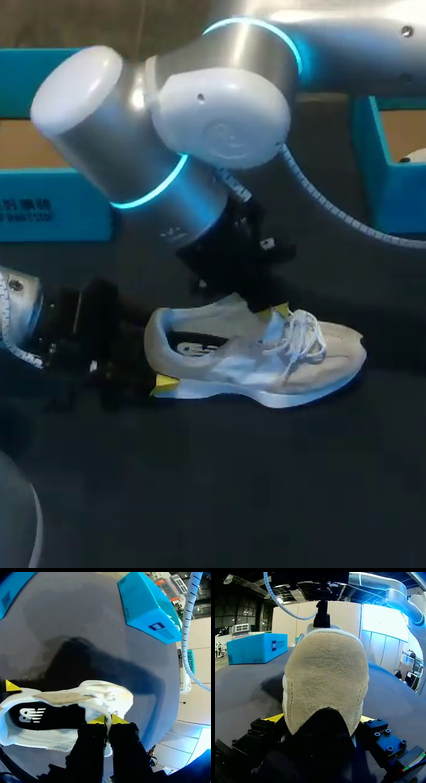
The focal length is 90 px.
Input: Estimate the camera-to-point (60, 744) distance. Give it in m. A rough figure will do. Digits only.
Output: 0.12
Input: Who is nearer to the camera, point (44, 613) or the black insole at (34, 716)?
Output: black insole at (34, 716)
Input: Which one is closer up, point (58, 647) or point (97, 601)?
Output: point (58, 647)
